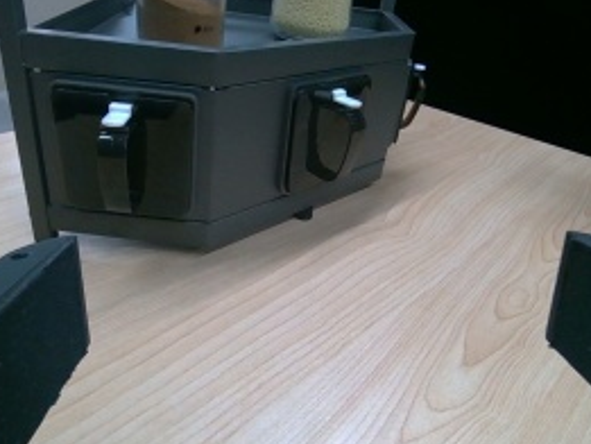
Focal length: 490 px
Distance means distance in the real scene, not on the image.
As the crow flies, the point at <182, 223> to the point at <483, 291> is 24 centimeters.
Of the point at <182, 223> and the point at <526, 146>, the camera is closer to the point at <182, 223>.
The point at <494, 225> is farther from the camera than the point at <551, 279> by 8 centimeters.
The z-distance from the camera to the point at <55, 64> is 32 centimeters.
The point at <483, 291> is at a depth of 40 centimeters.
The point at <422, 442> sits 25 centimeters from the camera.
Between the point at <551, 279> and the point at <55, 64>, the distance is 42 centimeters.
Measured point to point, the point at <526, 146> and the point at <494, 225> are 34 centimeters apart.
